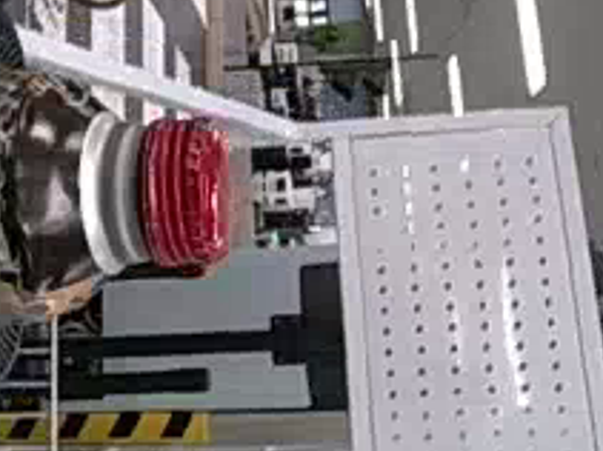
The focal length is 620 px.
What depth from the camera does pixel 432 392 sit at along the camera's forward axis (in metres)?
0.494

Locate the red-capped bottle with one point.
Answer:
(50, 181)

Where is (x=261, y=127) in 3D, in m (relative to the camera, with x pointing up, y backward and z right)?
(0.078, -0.484, -0.032)

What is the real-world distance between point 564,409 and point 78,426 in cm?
196.3

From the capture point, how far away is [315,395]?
1.508 meters

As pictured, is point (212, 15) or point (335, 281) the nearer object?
point (335, 281)

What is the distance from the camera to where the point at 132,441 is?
2.042 m

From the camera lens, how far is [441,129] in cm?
52.2

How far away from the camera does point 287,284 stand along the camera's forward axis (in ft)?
7.174

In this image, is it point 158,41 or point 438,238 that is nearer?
point 438,238

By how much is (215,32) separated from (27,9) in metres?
4.495

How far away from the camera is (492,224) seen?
20.03 inches

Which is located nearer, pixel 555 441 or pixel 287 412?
pixel 555 441

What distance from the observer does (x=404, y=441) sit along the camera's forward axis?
0.490 metres

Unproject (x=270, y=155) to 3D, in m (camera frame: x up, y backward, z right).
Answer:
(1.060, -9.296, -0.494)

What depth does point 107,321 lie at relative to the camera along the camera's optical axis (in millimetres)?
2203

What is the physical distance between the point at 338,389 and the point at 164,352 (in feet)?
1.355

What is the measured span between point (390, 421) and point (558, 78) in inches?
154.67
